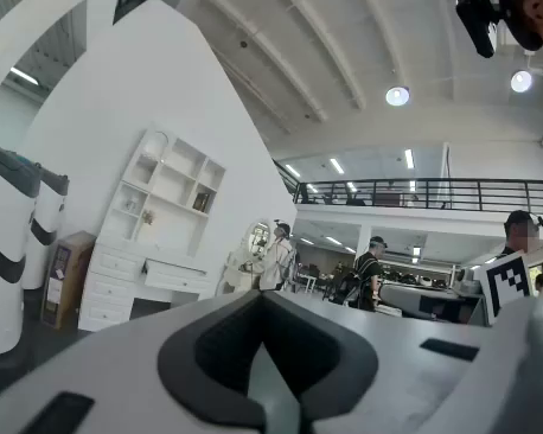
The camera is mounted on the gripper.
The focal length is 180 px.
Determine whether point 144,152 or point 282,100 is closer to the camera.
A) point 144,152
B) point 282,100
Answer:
A)
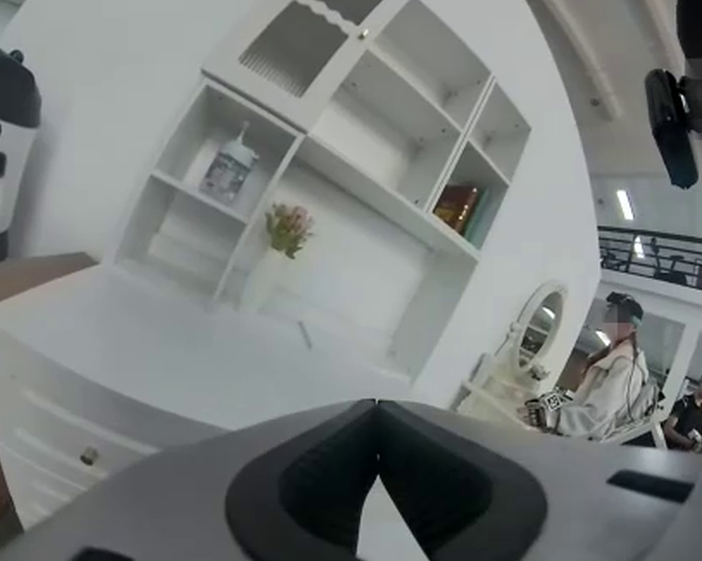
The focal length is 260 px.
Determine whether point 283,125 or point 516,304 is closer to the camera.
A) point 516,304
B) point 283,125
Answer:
B)
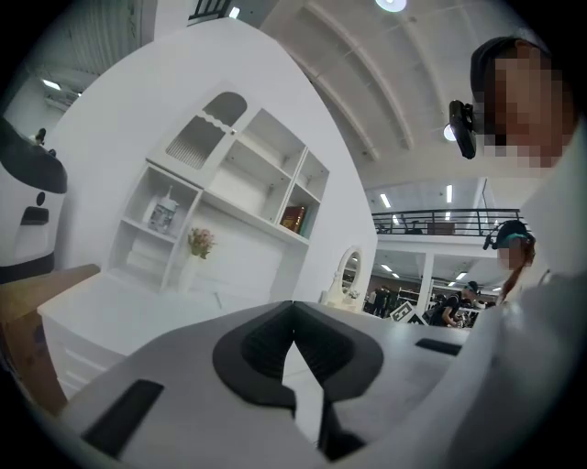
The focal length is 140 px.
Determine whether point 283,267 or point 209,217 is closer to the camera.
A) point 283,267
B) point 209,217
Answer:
B)
